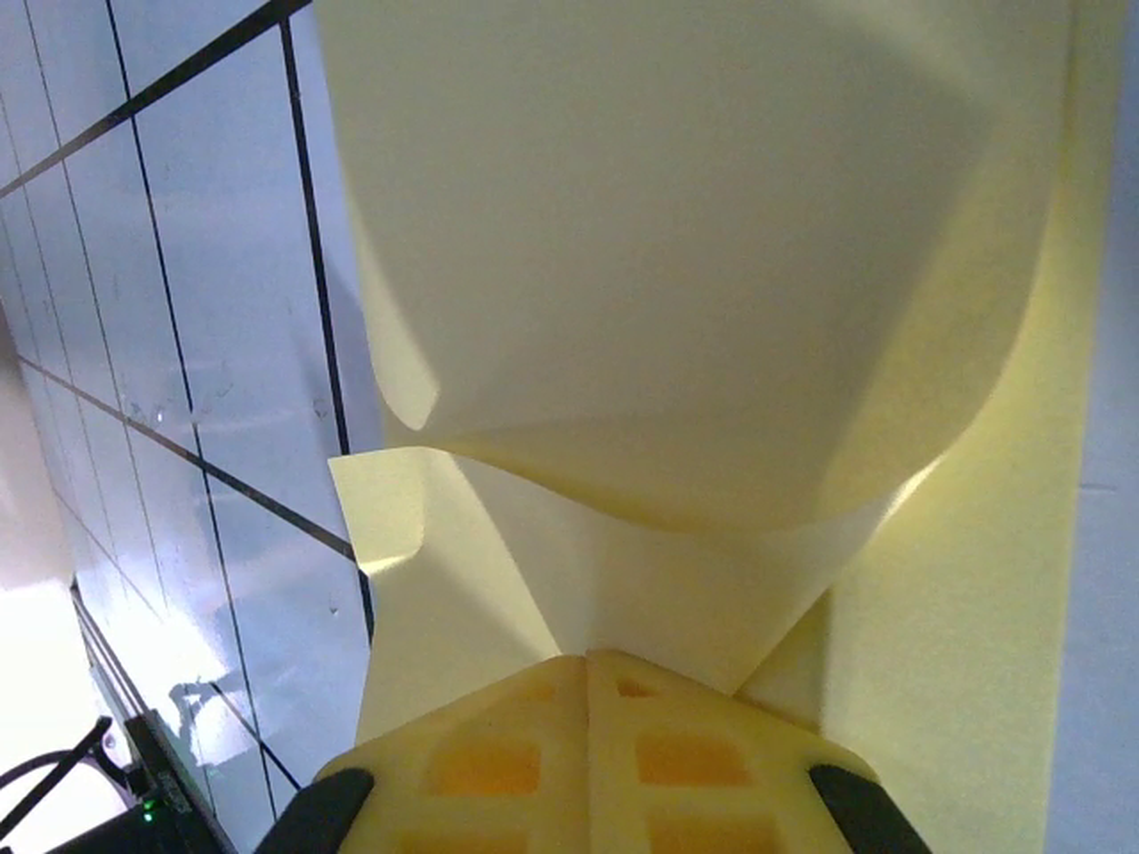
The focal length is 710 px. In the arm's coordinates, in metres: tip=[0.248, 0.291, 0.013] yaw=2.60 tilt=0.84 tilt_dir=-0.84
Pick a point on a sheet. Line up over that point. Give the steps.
Sheet: pixel (712, 269)
Spot straight below the gripper: (599, 685)
Offset right in the image ≈ 0.019 m
Offset up in the image ≈ 0.054 m
Image right, in the arm's axes = (cos(yaw), sin(yaw)) = (cos(2.60), sin(2.60)) = (-0.857, 0.516)
Image up, in the arm's axes = (-sin(yaw), cos(yaw)) = (-0.516, -0.857)
Move = offset right · image right + offset up · image up = 0.019 · (-0.857, 0.516) + 0.054 · (-0.516, -0.857) = (-0.044, -0.036) m
Goal = tip + move = (0.248, 0.291) + (-0.044, -0.036) = (0.204, 0.255) m
Distance to move = √((-0.044)² + (-0.036)²) = 0.057 m
Lined up already (within 0.02 m)? 0.057 ≥ 0.02, so no
